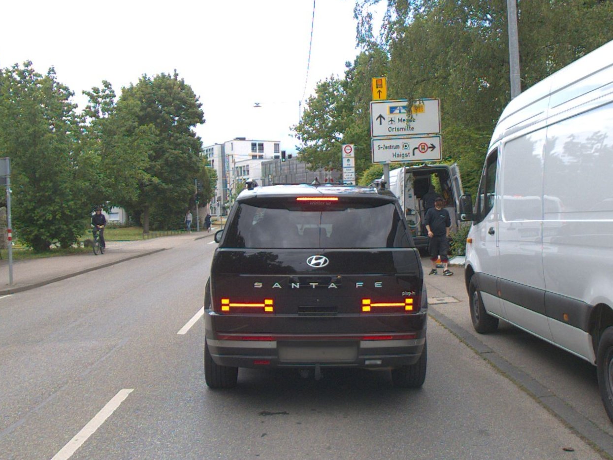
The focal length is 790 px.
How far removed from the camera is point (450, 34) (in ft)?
66.1

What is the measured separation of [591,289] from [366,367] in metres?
1.76

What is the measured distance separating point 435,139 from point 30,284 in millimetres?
11546

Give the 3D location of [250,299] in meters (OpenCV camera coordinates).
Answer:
(-0.42, 0.49, 5.93)

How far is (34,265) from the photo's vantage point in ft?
86.8

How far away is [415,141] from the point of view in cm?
2280

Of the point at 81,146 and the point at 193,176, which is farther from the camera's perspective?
the point at 193,176

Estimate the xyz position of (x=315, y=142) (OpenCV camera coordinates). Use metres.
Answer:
(0.74, -6.67, 63.33)

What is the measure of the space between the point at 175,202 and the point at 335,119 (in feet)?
46.4

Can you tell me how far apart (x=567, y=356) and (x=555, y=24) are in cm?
1199

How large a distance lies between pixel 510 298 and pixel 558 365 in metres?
0.98

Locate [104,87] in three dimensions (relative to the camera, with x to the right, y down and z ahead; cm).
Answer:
(-867, -581, 3411)

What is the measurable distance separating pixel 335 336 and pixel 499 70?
14767mm

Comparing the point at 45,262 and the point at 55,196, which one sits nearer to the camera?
the point at 45,262

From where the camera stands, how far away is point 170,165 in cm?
5875

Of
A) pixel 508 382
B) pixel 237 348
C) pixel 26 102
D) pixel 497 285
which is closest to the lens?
pixel 237 348

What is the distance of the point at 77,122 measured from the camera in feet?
119

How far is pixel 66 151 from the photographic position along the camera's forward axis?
3153 centimetres

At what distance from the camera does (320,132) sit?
62.9 metres

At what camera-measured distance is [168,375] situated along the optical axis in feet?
24.5

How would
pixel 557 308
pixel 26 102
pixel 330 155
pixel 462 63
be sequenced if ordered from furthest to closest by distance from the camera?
pixel 330 155, pixel 26 102, pixel 462 63, pixel 557 308

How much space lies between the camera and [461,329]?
10.1 meters

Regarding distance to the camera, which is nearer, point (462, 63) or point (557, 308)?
point (557, 308)
